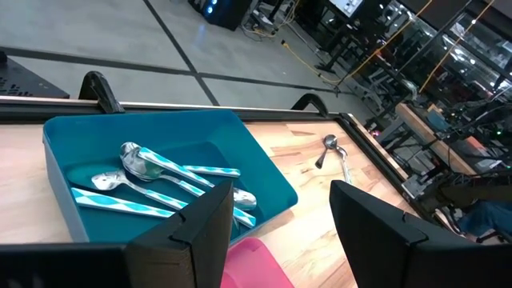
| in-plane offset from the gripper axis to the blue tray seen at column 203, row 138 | 101mm left; 77mm down |
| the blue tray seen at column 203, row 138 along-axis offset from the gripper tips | 305mm |
